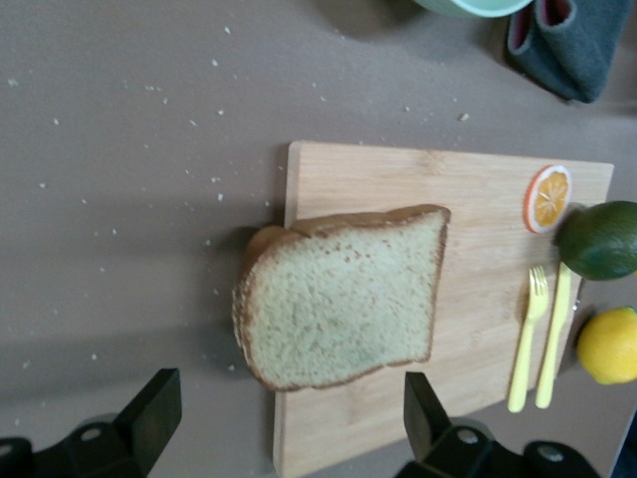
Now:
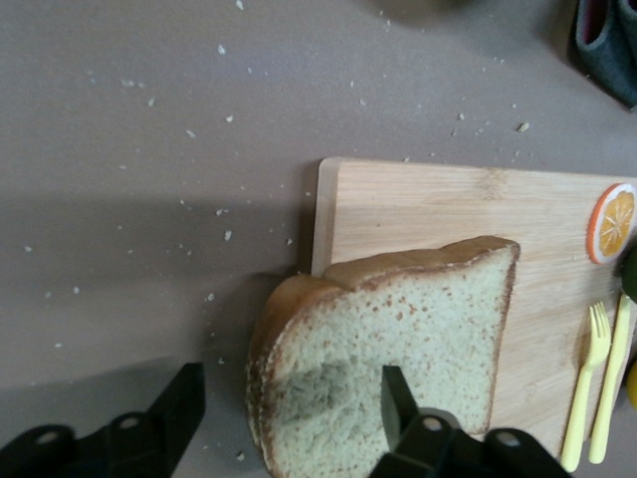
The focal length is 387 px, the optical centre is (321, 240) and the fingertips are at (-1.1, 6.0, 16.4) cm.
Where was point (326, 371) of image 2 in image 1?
[290, 296]
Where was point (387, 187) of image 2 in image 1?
[340, 163]
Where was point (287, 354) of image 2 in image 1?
[259, 279]
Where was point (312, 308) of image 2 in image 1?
[277, 247]
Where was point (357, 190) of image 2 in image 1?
[316, 165]
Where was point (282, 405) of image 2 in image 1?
[257, 318]
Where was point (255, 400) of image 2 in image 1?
[238, 313]
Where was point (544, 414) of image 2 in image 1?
[490, 360]
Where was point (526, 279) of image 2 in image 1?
[466, 242]
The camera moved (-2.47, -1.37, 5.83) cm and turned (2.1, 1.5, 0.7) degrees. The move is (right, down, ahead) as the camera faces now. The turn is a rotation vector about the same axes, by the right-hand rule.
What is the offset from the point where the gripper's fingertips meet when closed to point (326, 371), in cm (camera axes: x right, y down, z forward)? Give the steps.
Match in image 1: (290, 296)
Lens distortion: small
Without the rotation = (290, 296) rotated by (-2.1, -1.5, -0.7) degrees = (280, 311)
Disparity in y = 311 - 371 = -60 px
Pixels from centre = 311 - 240 = 71 px
Depth = (focal length · move down - pixels from centre · move ahead) / disparity = (387 · (-1.37) - 71 · 5.83) / (-60) = (-530.19 - 413.93) / (-60) = -944.12 / (-60) = 15.7 cm
Right of the camera = (x - centre x) · depth / focal length = (326 - 321) · 15.7 / 387 = 0.2 cm
Down from the camera = (y - centre y) · depth / focal length = (371 - 240) · 15.7 / 387 = 5.3 cm
From the fingertips = (right, down, depth) - fingertips = (0.2, 5.3, 15.7) - (-1.1, 6.0, 16.4) = (1.3, -0.7, -0.7) cm
If I closed now, would that point be between the fingertips? yes
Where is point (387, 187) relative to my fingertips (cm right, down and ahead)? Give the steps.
Match in image 1: (340, 163)
Lens distortion: small
Without the rotation = (340, 163) rotated by (-2.1, -1.5, -0.7) degrees = (329, 178)
Disparity in x = 329 - 387 = -58 px
Pixels from centre = 329 - 321 = 8 px
Depth = (focal length · move right - pixels from centre · move ahead) / disparity = (387 · (-2.47) - 8 · 5.83) / (-58) = (-955.89 - 46.64) / (-58) = -1002.53 / (-58) = 17.3 cm
Right of the camera = (x - centre x) · depth / focal length = (387 - 321) · 17.3 / 387 = 3.0 cm
Down from the camera = (y - centre y) · depth / focal length = (187 - 240) · 17.3 / 387 = -2.4 cm
From the fingertips = (right, down, depth) - fingertips = (3.0, -2.4, 17.3) - (-1.1, 6.0, 16.4) = (4.1, -8.4, 0.9) cm
If I closed now, would that point be between the fingertips? no
